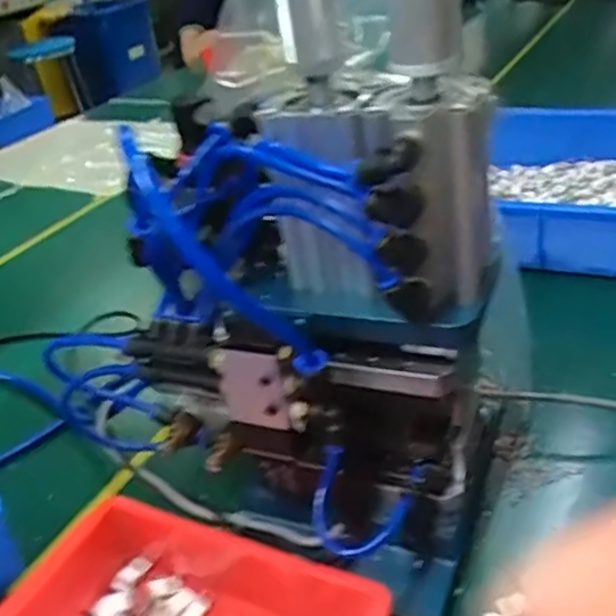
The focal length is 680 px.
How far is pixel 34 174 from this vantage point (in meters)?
1.05

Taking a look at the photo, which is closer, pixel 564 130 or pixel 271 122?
pixel 271 122

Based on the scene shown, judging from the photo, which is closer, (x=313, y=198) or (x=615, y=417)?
(x=313, y=198)

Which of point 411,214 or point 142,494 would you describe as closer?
point 411,214

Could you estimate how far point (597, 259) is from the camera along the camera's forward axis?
0.64 meters

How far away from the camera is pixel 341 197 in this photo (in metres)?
0.31

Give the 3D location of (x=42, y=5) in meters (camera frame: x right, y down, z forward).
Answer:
(-0.882, -1.009, 2.290)

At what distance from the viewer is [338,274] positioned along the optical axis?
0.37 meters

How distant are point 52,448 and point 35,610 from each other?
0.18 meters

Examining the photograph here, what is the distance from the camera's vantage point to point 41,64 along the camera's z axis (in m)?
2.30

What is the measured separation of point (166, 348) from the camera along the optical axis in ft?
1.30

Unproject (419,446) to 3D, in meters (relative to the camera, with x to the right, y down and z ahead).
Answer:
(0.069, 0.086, 0.422)

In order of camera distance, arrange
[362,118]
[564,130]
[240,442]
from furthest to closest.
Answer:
[564,130] > [240,442] > [362,118]

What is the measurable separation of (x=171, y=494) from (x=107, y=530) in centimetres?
5.7

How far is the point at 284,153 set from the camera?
31.3 centimetres

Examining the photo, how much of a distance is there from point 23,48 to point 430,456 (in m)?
2.34

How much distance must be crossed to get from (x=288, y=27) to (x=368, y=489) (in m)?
0.28

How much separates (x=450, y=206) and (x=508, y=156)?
692mm

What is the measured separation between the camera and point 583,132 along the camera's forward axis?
35.01 inches

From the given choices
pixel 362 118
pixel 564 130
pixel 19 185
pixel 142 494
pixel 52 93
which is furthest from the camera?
pixel 52 93

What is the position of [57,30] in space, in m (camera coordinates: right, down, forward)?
(-0.834, -0.927, 2.295)

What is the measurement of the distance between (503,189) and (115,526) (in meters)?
0.62

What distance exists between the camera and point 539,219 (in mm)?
632
